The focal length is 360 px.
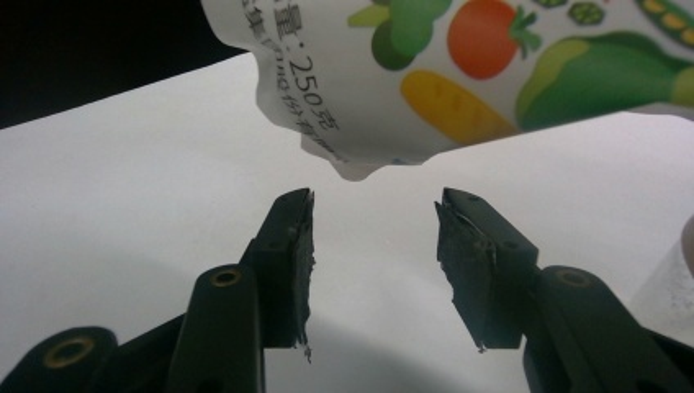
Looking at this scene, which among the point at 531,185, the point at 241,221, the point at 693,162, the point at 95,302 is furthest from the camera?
the point at 693,162

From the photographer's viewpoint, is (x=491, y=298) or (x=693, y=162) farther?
(x=693, y=162)

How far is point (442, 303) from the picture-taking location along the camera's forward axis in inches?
6.20

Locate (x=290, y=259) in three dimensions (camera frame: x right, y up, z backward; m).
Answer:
(-0.012, -0.013, -0.076)

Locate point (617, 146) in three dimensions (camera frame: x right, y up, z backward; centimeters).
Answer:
(22.1, 4.1, -28.6)

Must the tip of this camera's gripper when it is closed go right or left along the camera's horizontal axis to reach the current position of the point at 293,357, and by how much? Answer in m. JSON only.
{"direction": "left", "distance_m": 0.029}

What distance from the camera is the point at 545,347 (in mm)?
63

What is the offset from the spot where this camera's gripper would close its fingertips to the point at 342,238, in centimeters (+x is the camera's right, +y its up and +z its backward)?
(-1.0, -1.4, -7.8)

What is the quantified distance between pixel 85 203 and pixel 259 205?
3.98 inches

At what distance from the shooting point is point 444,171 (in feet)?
0.810

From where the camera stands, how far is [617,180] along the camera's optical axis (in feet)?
0.799

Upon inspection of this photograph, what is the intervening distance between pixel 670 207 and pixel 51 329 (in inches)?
13.13

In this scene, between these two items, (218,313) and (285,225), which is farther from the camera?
(285,225)

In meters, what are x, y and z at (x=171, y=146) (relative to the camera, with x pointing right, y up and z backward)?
(-0.130, 0.038, -0.265)

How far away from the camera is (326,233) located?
7.60 inches

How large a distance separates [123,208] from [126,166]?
0.052 metres

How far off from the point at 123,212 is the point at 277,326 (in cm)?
16.9

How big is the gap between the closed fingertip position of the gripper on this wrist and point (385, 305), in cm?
6.0

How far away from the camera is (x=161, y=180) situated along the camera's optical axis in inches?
9.00

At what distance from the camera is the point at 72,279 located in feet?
0.530

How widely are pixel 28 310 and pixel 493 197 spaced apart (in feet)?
0.799

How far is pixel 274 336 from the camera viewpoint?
3.03 inches

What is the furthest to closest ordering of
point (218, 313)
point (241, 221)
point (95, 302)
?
point (241, 221), point (95, 302), point (218, 313)

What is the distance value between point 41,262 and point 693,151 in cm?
44.1

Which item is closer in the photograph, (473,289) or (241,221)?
(473,289)

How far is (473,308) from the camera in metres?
0.081

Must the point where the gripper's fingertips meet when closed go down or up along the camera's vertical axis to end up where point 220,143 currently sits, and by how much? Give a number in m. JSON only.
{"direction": "up", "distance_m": 0.050}
